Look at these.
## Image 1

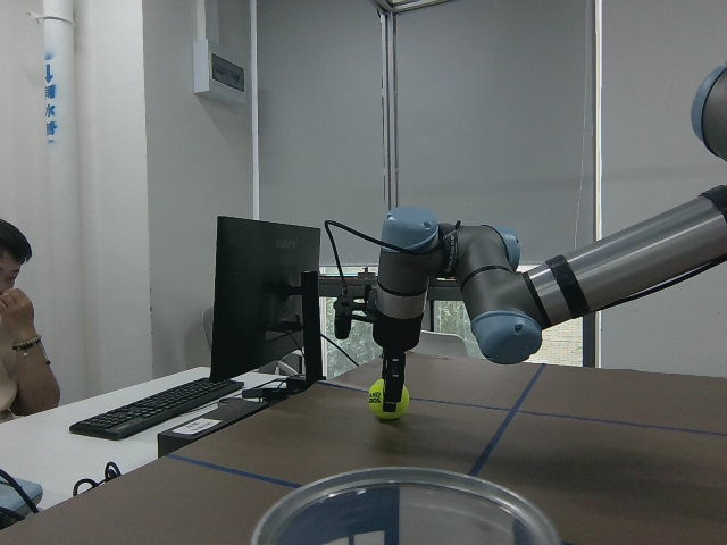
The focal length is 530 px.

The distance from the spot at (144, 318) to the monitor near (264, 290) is 1.36 m.
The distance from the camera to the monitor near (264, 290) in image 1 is 1.14 m.
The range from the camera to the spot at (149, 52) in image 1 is 2.27 m.
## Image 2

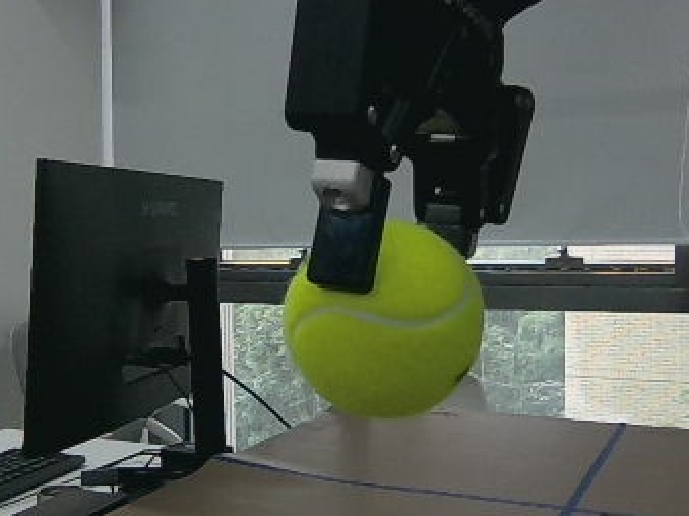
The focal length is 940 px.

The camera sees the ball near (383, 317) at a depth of 0.31 m.
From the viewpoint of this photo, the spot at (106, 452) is 1.50 m away.
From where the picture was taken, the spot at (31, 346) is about 0.96 m away.
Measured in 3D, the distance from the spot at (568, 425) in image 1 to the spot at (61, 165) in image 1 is 2.30 m.
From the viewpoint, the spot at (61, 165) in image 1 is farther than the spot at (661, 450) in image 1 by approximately 1.56 m.
